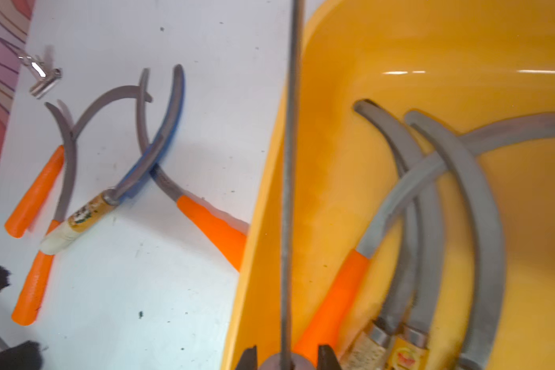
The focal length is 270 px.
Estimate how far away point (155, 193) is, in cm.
30.4
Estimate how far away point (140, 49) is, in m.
0.335
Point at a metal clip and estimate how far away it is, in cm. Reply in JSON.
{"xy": [47, 76], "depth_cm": 40.2}
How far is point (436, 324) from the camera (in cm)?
18.1
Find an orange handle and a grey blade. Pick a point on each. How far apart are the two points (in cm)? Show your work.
Orange handle: at (26, 211), depth: about 38.1 cm
Grey blade: at (460, 159), depth: about 17.7 cm
Gap in the image plane: about 49.3 cm
Depth gap = 38.1 - 17.7 = 20.4 cm
Total distance = sqrt(gap in the image plane^2 + depth gap^2) = sqrt(49.3^2 + 20.4^2) = 53.4 cm
